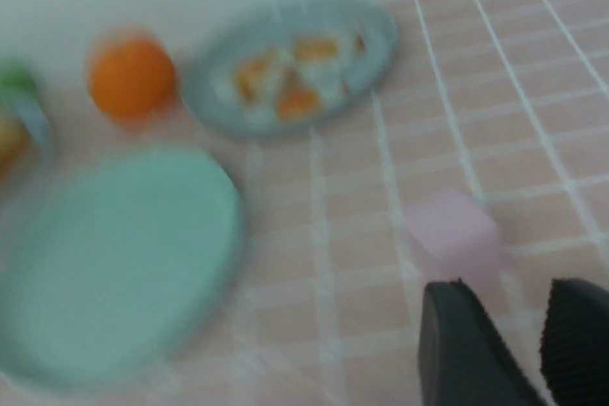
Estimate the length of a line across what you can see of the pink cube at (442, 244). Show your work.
Real span ≈ 4.7 cm
Opposite edges: (412, 253), (498, 229)
Apparent span = sqrt((498 - 412)^2 + (253 - 229)^2) = 89 px
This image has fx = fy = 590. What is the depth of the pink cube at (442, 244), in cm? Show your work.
Distance = focal length * real span / apparent span = 590 * 4.7 / 89 = 31.2 cm
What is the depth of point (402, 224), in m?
0.352
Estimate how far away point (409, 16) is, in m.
0.533
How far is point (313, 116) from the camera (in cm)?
44.9
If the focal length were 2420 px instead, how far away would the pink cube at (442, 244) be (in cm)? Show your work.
Distance = focal length * real span / apparent span = 2420 * 4.7 / 89 = 127.8 cm
